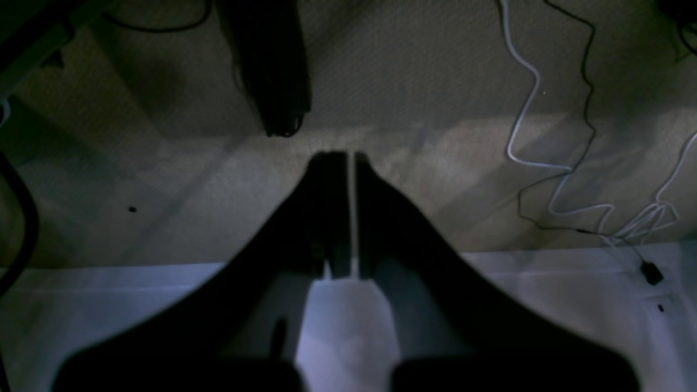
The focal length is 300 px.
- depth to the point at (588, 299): 113 cm
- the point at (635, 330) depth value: 108 cm
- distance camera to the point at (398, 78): 61 cm
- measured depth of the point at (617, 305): 112 cm
